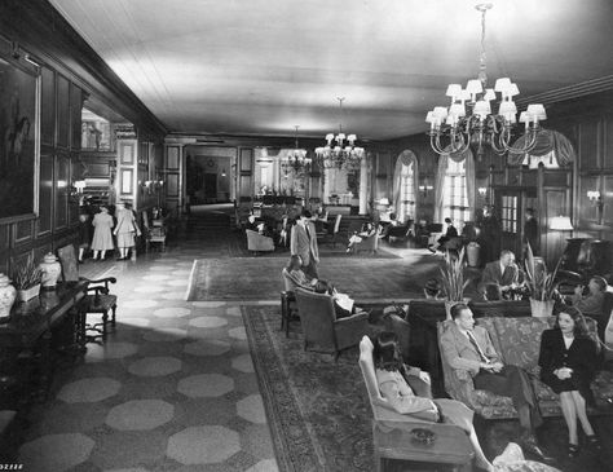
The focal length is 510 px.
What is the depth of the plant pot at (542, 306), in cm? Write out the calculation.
Edge pixels: (530, 308), (553, 308)
Real span ≈ 21.1 cm
Apparent span = 553 − 530 = 23 px
Depth = focal length × real span ÷ apparent span = 510 × 21.1 ÷ 23 = 467.9 cm
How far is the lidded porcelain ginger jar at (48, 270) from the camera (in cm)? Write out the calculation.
Edge pixels: (49, 252), (53, 288)
Real span ≈ 33.6 cm
Apparent span = √((53 − 49)² + (288 − 252)²) = 36 px
Depth = focal length × real span ÷ apparent span = 510 × 33.6 ÷ 36 = 476.0 cm
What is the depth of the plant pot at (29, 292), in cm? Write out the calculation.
Edge pixels: (18, 296), (40, 287)
Real span ≈ 20.3 cm
Apparent span = √((40 − 18)² + (296 − 287)²) = 24 px
Depth = focal length × real span ÷ apparent span = 510 × 20.3 ÷ 24 = 431.4 cm
